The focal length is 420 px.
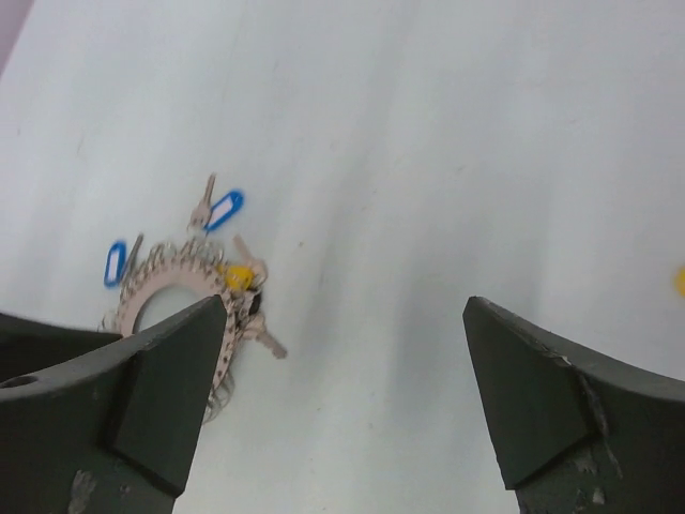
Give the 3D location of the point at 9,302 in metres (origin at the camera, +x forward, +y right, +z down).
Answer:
(0.462, -0.378, 0.047)

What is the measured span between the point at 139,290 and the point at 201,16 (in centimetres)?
31.3

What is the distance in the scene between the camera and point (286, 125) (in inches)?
14.71

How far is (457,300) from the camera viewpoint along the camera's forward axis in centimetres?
27.8

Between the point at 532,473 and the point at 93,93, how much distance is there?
596 millimetres

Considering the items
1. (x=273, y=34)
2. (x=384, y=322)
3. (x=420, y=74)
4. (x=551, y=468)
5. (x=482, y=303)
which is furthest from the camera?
(x=273, y=34)

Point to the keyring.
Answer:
(177, 278)

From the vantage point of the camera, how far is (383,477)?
266 mm

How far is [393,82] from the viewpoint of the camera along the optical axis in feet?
1.123

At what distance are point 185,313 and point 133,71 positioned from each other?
47.7 centimetres

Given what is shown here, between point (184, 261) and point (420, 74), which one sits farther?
point (184, 261)

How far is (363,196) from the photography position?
0.325 metres

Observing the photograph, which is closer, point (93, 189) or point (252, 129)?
point (252, 129)

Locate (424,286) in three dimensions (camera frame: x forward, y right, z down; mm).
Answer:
(288, 53, 18)

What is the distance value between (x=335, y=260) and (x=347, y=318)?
0.046 m

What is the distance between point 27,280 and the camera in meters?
0.460

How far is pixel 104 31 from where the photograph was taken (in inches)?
21.00

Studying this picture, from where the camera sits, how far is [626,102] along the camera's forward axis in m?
0.269
